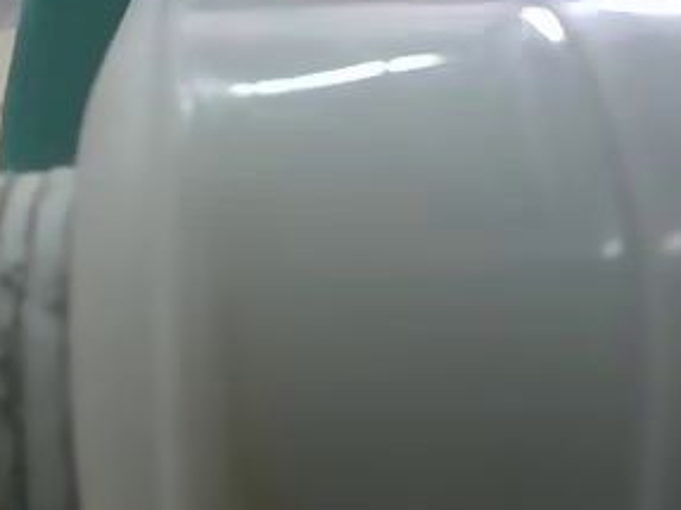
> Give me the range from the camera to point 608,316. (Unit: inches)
2.1 in
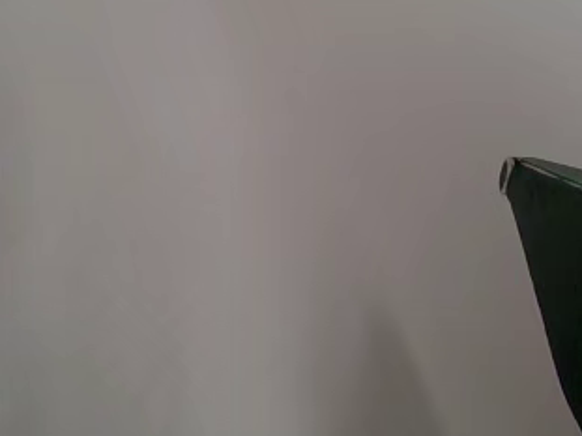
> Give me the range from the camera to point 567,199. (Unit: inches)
3.5 in
